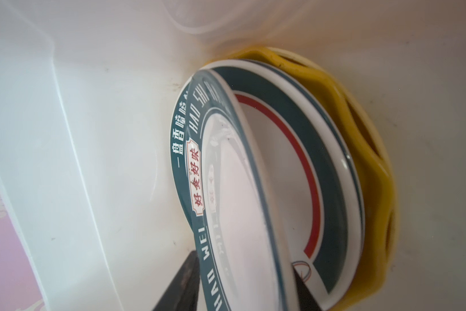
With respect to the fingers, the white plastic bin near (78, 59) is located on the left.
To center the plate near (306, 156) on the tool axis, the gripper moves 3.4cm right and 4.6cm up.
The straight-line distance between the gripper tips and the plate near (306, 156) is 5.9cm.
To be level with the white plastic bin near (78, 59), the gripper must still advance 9.6cm.
